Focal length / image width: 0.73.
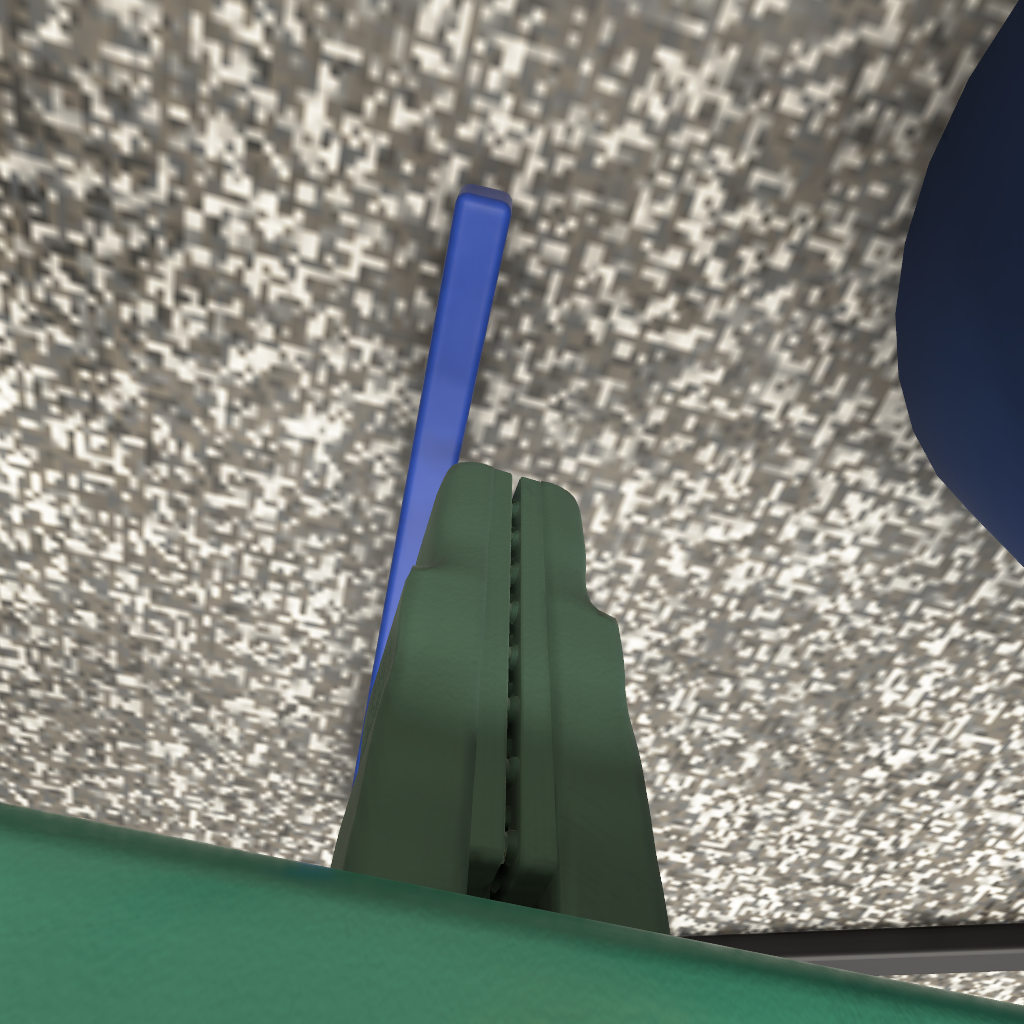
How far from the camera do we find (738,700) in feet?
0.687

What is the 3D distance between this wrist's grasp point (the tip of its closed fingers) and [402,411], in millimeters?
33

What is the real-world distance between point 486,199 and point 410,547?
2.91 inches

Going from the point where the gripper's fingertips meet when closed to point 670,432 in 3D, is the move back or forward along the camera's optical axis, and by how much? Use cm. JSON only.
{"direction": "forward", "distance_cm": 2.2}

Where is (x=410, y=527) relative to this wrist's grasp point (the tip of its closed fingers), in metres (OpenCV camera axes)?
(-0.020, 0.010, 0.019)

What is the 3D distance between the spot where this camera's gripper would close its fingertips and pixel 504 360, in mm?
28

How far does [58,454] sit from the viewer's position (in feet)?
0.567

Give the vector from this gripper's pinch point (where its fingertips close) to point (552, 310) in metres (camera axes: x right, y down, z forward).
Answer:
(0.011, -0.034, 0.008)

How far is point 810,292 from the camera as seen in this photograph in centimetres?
15.2

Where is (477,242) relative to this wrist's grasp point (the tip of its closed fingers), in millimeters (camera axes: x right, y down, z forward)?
(-4, -40, -12)

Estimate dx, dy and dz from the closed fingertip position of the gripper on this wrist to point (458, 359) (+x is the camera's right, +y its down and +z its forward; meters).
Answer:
(-0.008, -0.022, -0.001)

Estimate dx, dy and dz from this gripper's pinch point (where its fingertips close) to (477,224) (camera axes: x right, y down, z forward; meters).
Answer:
(-0.004, -0.043, -0.013)

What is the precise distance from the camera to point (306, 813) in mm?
236

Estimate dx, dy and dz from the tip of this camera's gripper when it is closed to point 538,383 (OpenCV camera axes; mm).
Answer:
(8, -20, 16)

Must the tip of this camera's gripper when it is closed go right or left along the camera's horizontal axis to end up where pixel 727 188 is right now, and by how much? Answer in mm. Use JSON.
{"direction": "right", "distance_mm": 43}

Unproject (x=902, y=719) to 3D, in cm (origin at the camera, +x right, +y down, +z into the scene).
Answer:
(10.9, 5.8, 21.2)

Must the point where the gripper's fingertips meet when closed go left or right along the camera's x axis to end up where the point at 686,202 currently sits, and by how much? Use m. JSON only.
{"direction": "right", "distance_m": 0.035}

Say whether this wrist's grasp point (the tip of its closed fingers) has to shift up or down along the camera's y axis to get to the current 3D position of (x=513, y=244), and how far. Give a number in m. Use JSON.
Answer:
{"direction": "up", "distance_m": 0.045}
